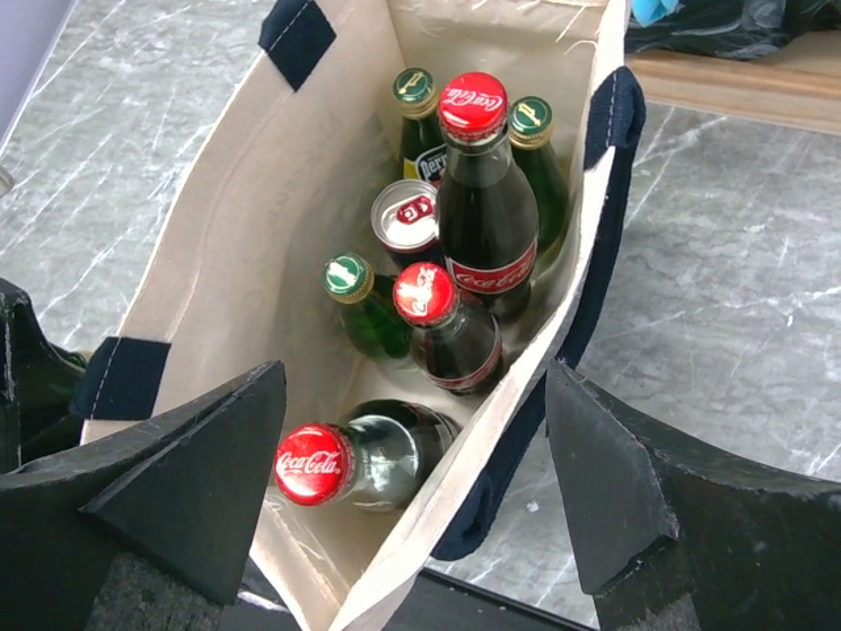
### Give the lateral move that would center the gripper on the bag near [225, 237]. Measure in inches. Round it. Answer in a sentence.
The TCP must translate sideways to align with the bag near [225, 237], by 4 in to the left.

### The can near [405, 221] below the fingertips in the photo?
No.

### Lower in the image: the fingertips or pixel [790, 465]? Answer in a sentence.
In the image, pixel [790, 465] appears lower than the fingertips.

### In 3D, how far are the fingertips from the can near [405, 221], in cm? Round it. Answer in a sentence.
The straight-line distance between the gripper tips and the can near [405, 221] is 22 cm.

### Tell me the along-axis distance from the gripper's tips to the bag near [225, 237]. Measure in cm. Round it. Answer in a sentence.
Only counting the approach direction, the bag near [225, 237] is forward of the fingertip plane by 13 cm.

